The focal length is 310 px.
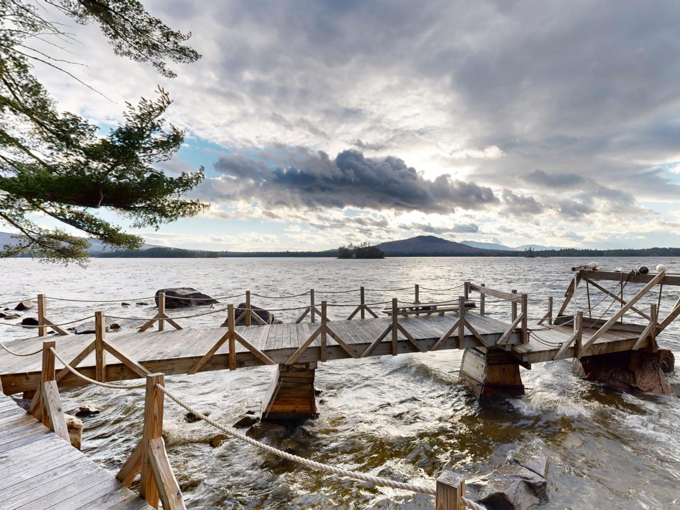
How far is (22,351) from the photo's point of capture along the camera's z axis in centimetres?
731

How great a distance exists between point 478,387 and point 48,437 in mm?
10499

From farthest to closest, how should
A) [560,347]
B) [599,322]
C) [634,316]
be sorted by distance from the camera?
[634,316], [599,322], [560,347]

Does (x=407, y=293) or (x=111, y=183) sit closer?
(x=111, y=183)

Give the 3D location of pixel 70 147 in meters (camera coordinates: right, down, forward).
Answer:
(-7.55, -3.01, 8.41)

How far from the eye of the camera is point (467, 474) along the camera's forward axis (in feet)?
21.7

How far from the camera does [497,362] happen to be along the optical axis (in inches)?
393

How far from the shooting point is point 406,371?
1295 centimetres

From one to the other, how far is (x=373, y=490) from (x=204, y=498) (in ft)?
10.8

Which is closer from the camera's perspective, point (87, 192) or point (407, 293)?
point (87, 192)

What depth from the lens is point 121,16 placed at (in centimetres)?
853

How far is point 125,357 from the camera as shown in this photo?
6.06 m

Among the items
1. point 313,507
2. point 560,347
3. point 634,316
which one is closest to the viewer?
point 313,507

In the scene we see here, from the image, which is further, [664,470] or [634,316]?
[634,316]

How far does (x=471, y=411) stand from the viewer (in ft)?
30.5

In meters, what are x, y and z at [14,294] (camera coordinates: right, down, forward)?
(-39.56, 4.80, 36.24)

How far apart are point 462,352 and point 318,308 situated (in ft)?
34.6

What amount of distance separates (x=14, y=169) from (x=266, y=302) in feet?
82.0

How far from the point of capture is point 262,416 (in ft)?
26.8

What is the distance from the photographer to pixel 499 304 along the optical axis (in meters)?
29.3

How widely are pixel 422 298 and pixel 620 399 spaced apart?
86.8 feet

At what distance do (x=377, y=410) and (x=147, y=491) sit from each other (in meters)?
7.52

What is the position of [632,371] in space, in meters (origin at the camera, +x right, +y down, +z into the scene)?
(9.96, 3.98, 11.03)
